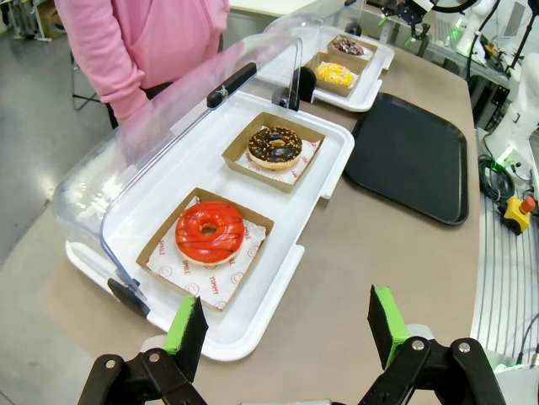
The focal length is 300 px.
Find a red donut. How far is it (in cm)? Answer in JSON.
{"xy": [210, 229], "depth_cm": 40.0}
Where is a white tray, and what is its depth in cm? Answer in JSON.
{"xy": [194, 164], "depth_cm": 50.5}
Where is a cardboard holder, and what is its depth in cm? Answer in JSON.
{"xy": [268, 120], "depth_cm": 55.4}
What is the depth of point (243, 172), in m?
0.487
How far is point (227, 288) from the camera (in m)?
0.382
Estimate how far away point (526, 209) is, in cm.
61.7
